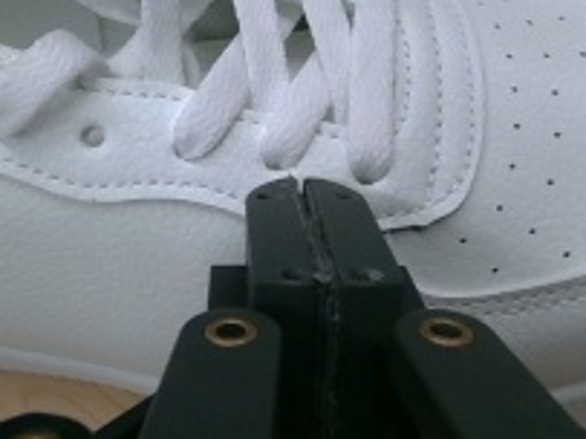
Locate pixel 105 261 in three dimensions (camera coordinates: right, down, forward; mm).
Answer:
(-35, 8, 114)

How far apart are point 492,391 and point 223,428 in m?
0.03

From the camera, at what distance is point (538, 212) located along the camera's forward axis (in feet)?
0.37

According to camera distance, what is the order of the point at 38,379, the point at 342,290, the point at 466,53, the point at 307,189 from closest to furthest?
the point at 342,290
the point at 307,189
the point at 466,53
the point at 38,379

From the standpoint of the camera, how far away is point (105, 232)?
112 mm

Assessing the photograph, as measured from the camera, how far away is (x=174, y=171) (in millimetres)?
111

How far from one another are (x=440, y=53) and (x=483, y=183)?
0.03 metres

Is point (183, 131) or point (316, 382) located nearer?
point (316, 382)

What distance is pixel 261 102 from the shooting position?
119mm

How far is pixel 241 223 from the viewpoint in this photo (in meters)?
0.11

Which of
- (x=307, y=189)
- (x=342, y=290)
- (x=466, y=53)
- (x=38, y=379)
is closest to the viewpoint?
(x=342, y=290)

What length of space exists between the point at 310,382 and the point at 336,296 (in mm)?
12

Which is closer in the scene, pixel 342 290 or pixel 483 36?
pixel 342 290

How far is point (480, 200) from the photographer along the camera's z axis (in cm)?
11.5

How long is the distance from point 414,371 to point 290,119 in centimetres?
6.2

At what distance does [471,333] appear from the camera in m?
0.07

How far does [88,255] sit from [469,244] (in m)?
0.07

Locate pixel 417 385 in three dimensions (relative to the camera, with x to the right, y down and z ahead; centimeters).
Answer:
(1.3, 1.7, 6.6)

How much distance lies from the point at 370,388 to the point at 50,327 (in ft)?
0.28

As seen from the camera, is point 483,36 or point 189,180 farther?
point 483,36

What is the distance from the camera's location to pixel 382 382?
78mm

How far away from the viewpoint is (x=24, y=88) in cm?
10.1

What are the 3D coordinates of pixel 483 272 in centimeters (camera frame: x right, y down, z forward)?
(3.2, 0.9, 10.9)
